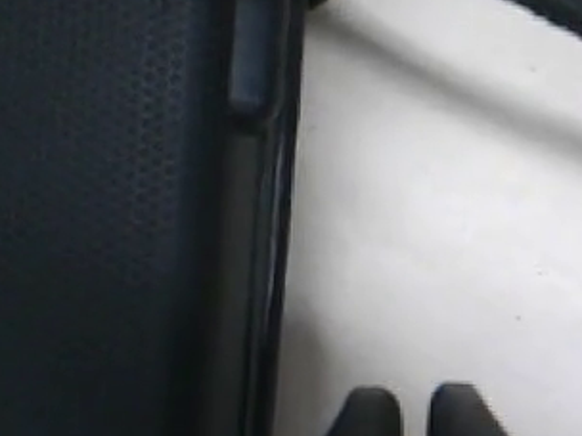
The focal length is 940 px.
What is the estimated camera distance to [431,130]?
19.0cm

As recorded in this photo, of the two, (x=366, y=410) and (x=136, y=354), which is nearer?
(x=366, y=410)

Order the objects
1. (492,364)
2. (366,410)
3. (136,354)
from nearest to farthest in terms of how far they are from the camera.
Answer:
1. (366,410)
2. (136,354)
3. (492,364)

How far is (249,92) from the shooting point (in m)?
0.136

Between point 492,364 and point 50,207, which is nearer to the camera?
point 50,207

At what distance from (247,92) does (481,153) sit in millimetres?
69

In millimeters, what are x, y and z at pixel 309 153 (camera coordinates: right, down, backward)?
(4, -13, -194)

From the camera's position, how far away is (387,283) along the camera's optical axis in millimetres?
188

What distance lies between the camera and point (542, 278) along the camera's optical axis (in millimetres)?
184

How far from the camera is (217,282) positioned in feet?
0.440

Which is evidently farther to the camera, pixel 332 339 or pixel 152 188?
pixel 332 339

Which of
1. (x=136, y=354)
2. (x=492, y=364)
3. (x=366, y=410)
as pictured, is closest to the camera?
(x=366, y=410)

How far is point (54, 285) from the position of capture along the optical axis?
0.134 meters

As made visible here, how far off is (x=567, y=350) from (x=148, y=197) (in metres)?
0.093

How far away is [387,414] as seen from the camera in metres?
0.105

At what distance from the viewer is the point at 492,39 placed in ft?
0.626

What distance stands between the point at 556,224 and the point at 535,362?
0.028m

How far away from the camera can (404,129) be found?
0.628ft

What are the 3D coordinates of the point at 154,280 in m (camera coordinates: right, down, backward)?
(-0.019, 0.009, -0.132)

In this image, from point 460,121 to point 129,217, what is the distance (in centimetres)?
8.3

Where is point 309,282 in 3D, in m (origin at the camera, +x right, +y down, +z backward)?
(0.004, 0.013, -0.191)

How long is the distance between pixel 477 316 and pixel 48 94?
94 millimetres
